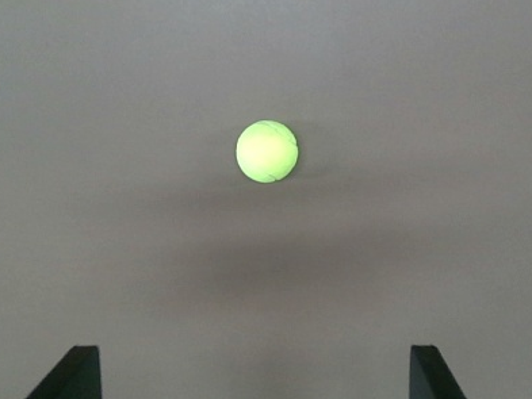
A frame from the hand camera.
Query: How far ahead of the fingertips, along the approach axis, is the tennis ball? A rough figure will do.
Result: Estimated 38cm.
